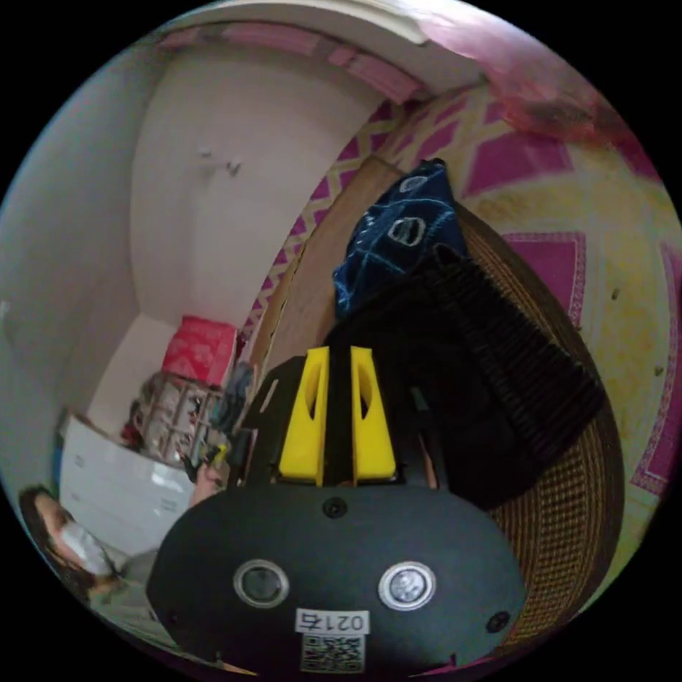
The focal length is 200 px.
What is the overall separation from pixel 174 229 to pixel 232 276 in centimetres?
113.6

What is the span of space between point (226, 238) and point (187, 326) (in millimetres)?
2088

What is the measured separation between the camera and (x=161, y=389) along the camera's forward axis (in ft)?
9.633

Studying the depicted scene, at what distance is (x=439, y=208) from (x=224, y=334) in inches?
159.26

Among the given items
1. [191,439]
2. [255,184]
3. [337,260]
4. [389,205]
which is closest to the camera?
[389,205]

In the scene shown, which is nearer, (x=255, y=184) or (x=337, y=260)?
(x=337, y=260)

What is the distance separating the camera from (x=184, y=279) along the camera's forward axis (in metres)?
2.700

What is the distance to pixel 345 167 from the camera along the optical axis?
1624 millimetres

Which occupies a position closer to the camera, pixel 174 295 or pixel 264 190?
pixel 264 190

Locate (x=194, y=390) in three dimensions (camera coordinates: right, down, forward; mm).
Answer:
(-2851, 933, 3308)

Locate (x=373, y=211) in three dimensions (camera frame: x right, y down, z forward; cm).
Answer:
(9.8, -39.1, 54.4)

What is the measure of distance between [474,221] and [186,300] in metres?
4.145

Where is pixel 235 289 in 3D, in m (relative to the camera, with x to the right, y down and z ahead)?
(-1.684, -0.827, 2.982)

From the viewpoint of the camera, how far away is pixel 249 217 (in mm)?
2085

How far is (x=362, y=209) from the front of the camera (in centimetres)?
87.3

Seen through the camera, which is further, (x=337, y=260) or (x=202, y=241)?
(x=202, y=241)

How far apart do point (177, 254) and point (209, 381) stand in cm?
218.3

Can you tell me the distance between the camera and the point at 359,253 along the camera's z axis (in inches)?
19.00

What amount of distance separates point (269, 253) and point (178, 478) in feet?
11.142

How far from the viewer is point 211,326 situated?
11.514 feet

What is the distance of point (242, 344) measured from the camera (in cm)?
382.3

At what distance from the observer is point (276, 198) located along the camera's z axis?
192.6 cm

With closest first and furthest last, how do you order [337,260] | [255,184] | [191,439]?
1. [337,260]
2. [255,184]
3. [191,439]
